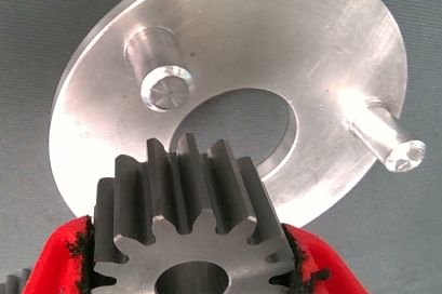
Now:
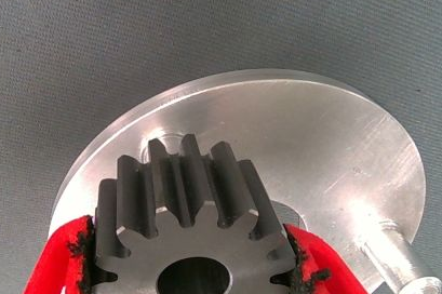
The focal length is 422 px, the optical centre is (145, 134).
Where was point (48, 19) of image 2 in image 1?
out of view
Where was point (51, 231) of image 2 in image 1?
[47, 146]
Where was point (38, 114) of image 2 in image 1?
[13, 29]
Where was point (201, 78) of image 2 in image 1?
out of view
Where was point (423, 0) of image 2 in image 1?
out of view
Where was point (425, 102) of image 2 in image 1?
out of view
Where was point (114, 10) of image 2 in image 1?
out of view
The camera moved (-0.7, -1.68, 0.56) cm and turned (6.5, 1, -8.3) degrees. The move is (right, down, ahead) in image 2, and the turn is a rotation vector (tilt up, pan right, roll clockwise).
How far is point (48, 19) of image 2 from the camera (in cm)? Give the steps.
Match in image 1: out of view, so can't triangulate
Depth by eye ≈ 11.0 cm
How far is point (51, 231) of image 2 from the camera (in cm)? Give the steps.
Match in image 1: (47, 146)
Lens distortion: small
Without the rotation = (47, 146) rotated by (-6.5, -1, 8.3) degrees = (34, 179)
Shift in y = 179 − 231 = -52 px
Pixels from centre = 179 − 134 = 45 px
Depth = (focal length × move down − pixels from centre × move ahead) / shift = (422 × (-1.68) − 45 × 0.56) / (-52) = (-708.96 − 25.2) / (-52) = -734.16 / (-52) = 14.1 cm
